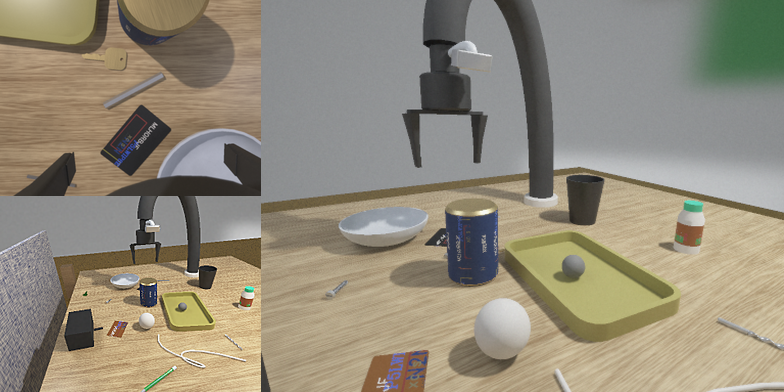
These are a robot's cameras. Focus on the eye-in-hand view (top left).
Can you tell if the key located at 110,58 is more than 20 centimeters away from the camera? Yes.
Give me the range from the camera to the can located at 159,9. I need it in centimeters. 17.5
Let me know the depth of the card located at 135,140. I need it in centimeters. 30.4
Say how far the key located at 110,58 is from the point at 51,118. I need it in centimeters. 10.8
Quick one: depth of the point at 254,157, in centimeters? 12.5
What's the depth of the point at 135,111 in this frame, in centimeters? 29.8
